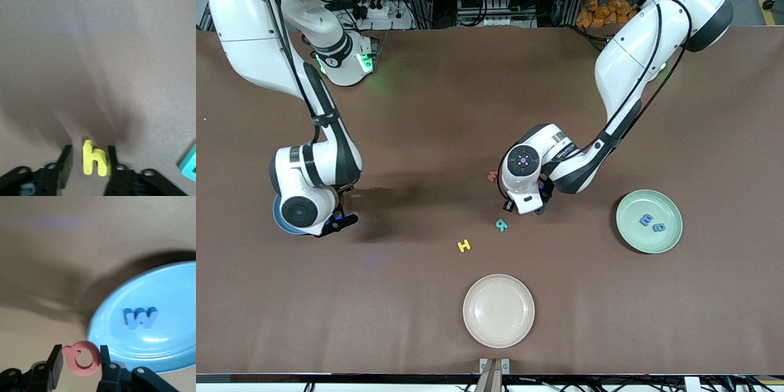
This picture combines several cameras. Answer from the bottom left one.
The spot at column 94, row 256 is it farther from camera than the spot at column 103, row 336?
A: Yes B: No
=> B: No
Looking at this photo, is the spot at column 136, row 311 or the spot at column 189, row 220 farther from where the picture was taken?
A: the spot at column 136, row 311 B: the spot at column 189, row 220
=> A: the spot at column 136, row 311
Find the difference in distance from the camera, the spot at column 119, row 281 versus the spot at column 50, row 231.
A: 0.021m B: 0.037m C: 0.065m D: 0.012m
=> B: 0.037m
depth of the blue plate at pixel column 188, row 294
A: 0.377m B: 1.541m C: 0.762m D: 0.186m
=> D: 0.186m
Depth to the spot at column 93, row 228, please.
A: 0.257m B: 0.138m
=> B: 0.138m
